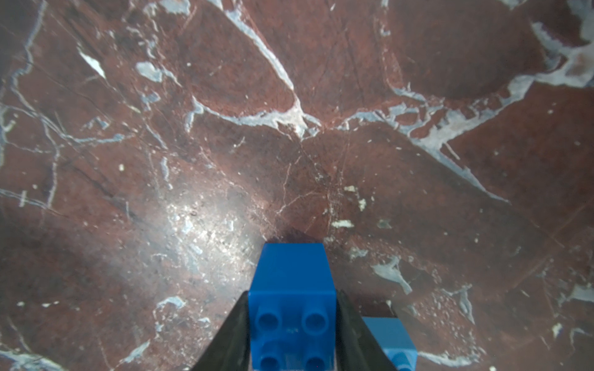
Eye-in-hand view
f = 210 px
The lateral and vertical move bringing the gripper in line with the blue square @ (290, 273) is 1 mm left and 17 mm up.
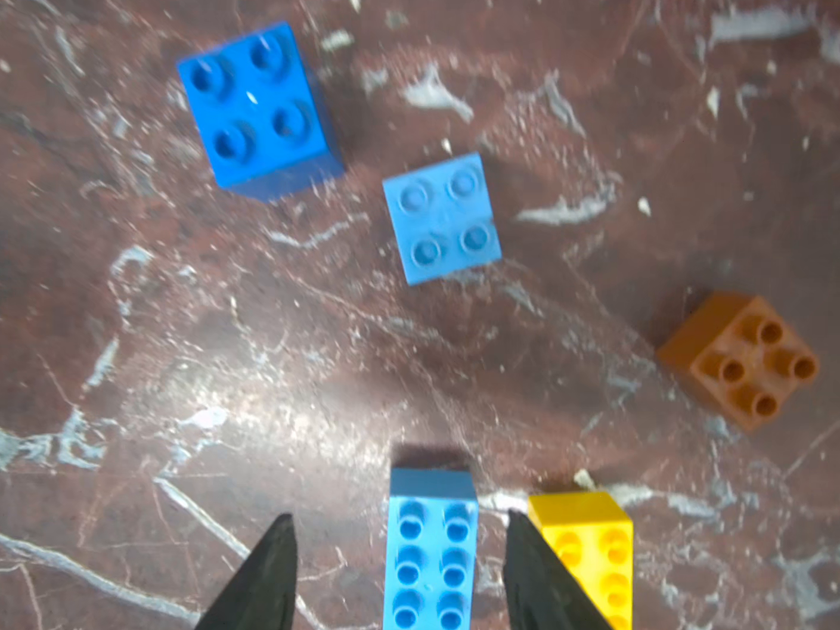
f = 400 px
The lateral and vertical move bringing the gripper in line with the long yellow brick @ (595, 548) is 69 mm right and 48 mm down.
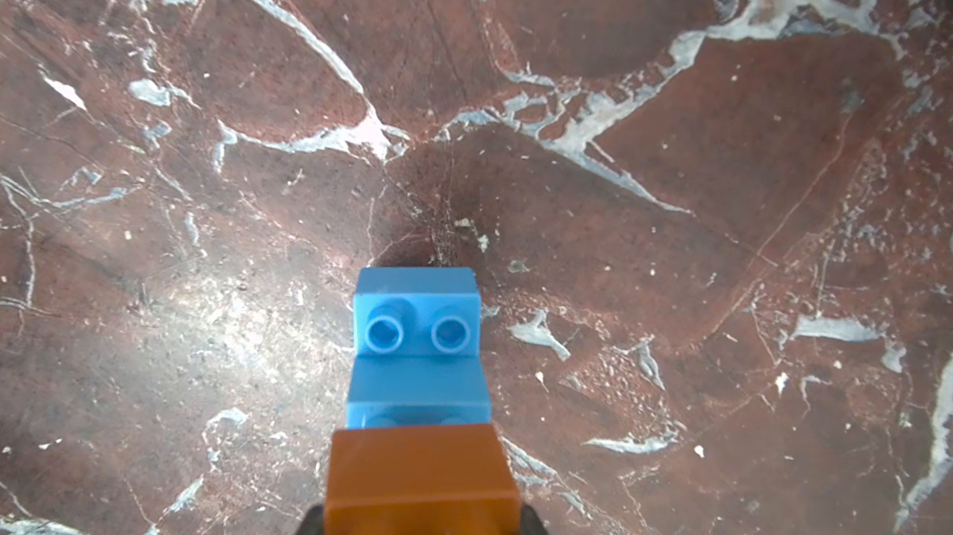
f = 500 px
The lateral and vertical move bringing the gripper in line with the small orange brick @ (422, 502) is 0 mm right and 18 mm up.
